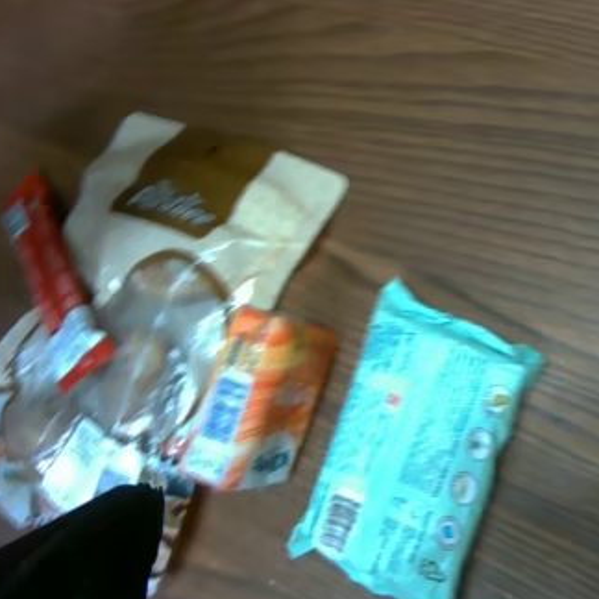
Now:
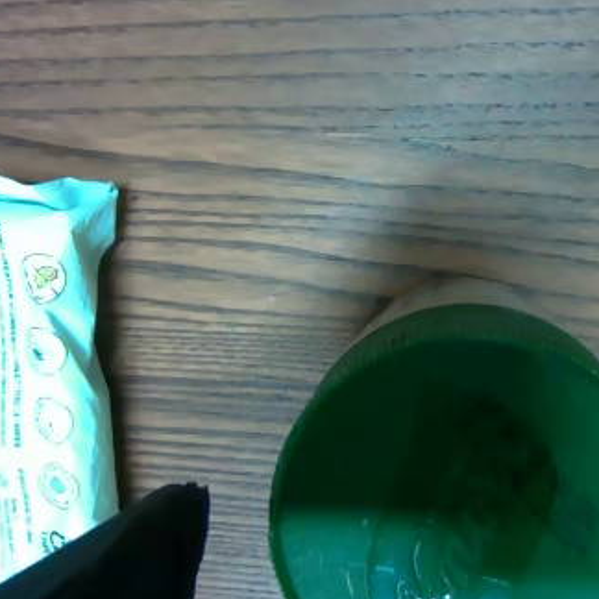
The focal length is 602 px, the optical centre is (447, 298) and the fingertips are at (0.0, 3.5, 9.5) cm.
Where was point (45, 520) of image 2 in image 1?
[429, 551]
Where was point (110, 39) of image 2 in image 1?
[564, 268]
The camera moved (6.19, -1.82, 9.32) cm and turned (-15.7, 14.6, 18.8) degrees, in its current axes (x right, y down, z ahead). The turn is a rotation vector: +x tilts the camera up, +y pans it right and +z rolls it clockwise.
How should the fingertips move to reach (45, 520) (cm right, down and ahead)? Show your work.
Match in image 1: (429, 551)
Lens distortion: small
Corrected for the turn = (429, 551) rotated by (15.7, -14.6, -18.8) degrees = (334, 396)
Disparity in x = 334 - 45 = 289 px
Pixels from centre = 334 - 447 = -113 px
Depth = (focal length * move right - pixels from centre * move ahead) / disparity = (602 * 6.19 - (-113) * 9.32) / 289 = (3726.38 - (-1053.16)) / 289 = 4779.54 / 289 = 16.5 cm
Right of the camera ~ -11.2 cm
Down from the camera ~ 6.2 cm
Offset = (right, down, depth) - fingertips = (-11.2, 6.2, 16.5) - (0.0, 3.5, 9.5) = (-11.2, 2.7, 7.0) cm
Between the fingers? no
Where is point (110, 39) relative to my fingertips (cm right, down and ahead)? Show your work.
Match in image 1: (564, 268)
Lens distortion: small
Corrected for the turn = (564, 268) rotated by (15.7, -14.6, -18.8) degrees = (369, 87)
Disparity in x = 369 - 110 = 259 px
Pixels from centre = 369 - 447 = -78 px
Depth = (focal length * move right - pixels from centre * move ahead) / disparity = (602 * 6.19 - (-78) * 9.32) / 259 = (3726.38 - (-726.96)) / 259 = 4453.34 / 259 = 17.2 cm
Right of the camera ~ -9.8 cm
Down from the camera ~ -7.5 cm
Offset = (right, down, depth) - fingertips = (-9.8, -7.5, 17.2) - (0.0, 3.5, 9.5) = (-9.8, -11.0, 7.7) cm
Between the fingers? no
